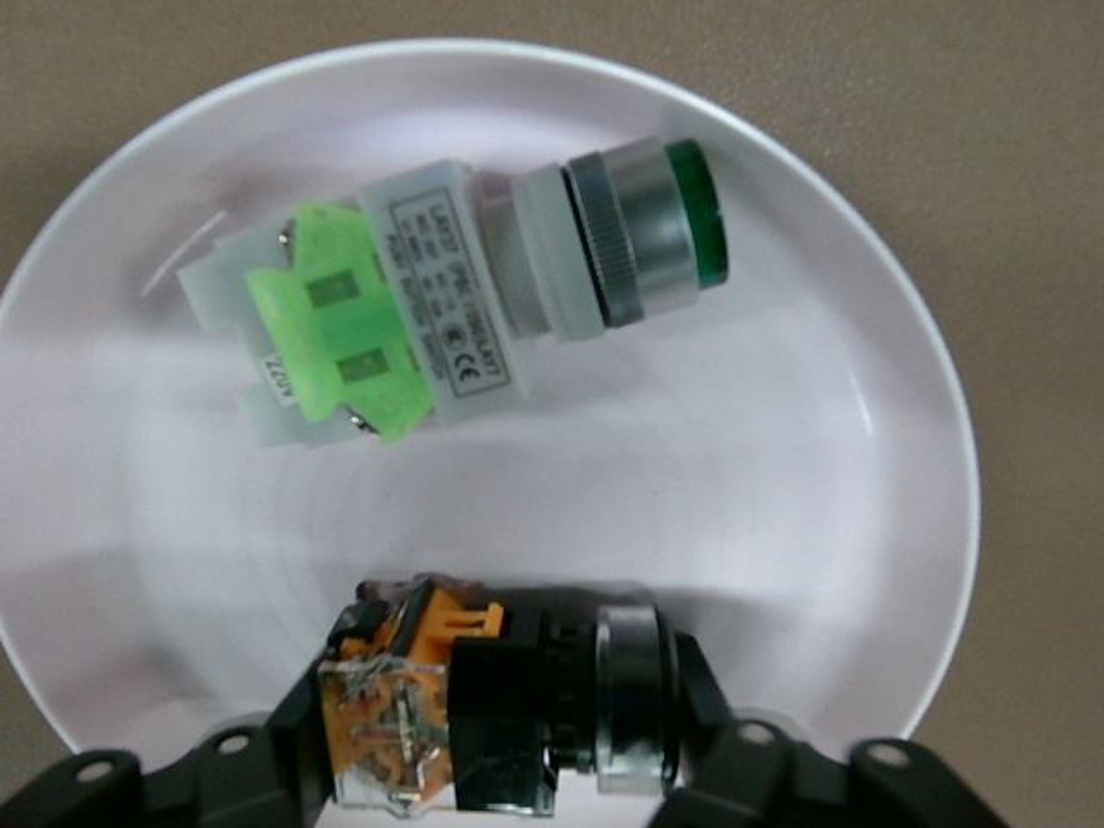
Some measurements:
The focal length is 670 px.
Question: Give the true size of the green switch at column 451, row 302 along its longest axis. Answer in centimeters.
Answer: 7.7

Question: Seen from the camera, which is farther off, the orange switch at column 494, row 706 or the green switch at column 451, row 302?
Answer: orange switch

Question: I'm about to grab the green switch at column 451, row 302. How wide is it in centimeters?
Answer: 3.6

